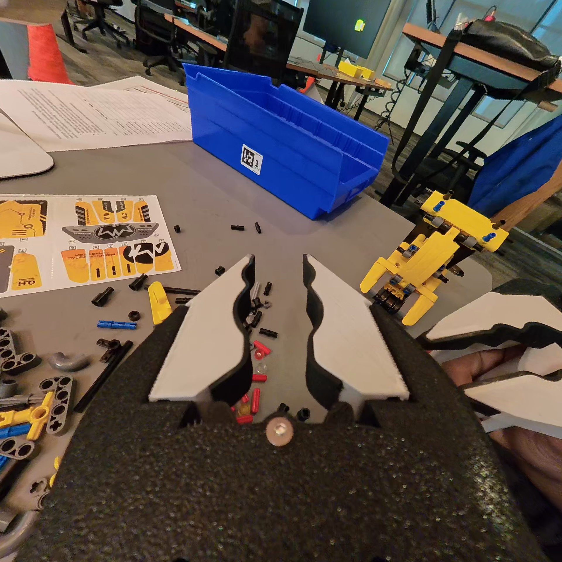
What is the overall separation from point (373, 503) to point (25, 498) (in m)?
0.165

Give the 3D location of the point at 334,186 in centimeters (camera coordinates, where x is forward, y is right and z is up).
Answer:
(30.2, 6.9, 12.1)

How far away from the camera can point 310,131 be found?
477 millimetres

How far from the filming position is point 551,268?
2.579 metres

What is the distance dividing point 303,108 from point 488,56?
1146 mm

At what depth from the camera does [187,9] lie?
2.816m

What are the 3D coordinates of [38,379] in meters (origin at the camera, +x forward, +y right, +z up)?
(0.142, -0.146, -0.059)

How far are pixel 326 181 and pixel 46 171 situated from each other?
32.3cm

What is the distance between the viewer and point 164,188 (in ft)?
1.004

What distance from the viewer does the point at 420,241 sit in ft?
0.818

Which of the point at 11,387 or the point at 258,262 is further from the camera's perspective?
the point at 258,262

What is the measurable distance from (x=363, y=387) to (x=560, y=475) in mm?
191

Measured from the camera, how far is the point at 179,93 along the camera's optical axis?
0.568 metres

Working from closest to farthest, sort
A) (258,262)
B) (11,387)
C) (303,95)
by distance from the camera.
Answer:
(11,387) < (258,262) < (303,95)

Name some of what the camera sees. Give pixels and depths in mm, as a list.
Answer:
- blue bin [273,137]: 317 mm
- part-built yellow brick model [426,258]: 224 mm
- grey table [207,188]: 334 mm
- sticker sheet [85,243]: 216 mm

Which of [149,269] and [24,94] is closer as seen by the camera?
[149,269]

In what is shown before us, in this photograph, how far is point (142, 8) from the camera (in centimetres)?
266.1

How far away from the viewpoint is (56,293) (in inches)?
7.04
